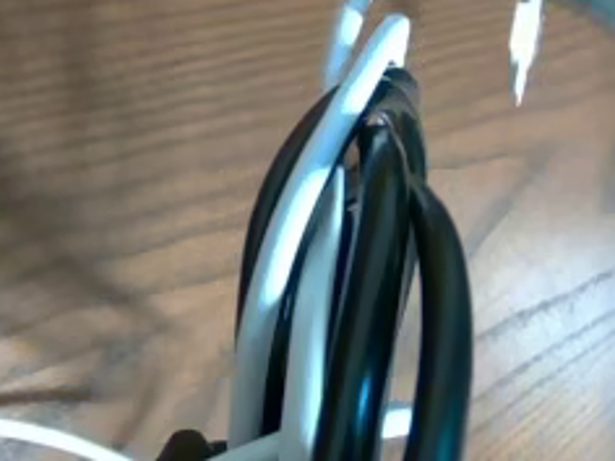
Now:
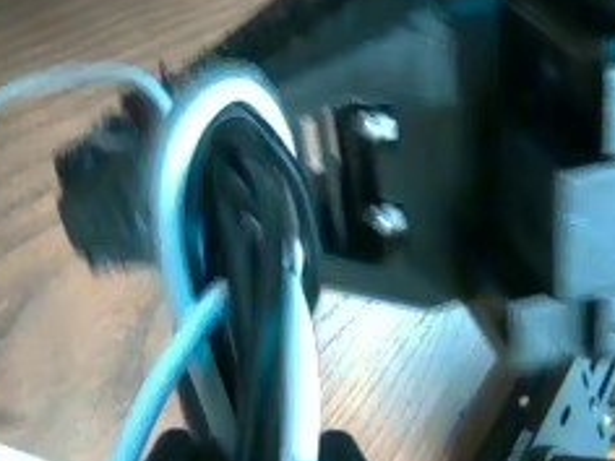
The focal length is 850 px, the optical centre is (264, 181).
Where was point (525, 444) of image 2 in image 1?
out of view
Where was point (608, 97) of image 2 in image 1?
moved
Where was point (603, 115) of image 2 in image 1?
moved
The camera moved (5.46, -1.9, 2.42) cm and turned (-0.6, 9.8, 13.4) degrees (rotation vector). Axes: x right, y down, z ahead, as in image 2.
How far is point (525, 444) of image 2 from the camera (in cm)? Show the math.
In image 1: out of view, so can't triangulate
Depth ~ 41.6 cm
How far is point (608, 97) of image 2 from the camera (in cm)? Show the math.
In image 1: it moved, so can't triangulate
Depth ~ 12.4 cm
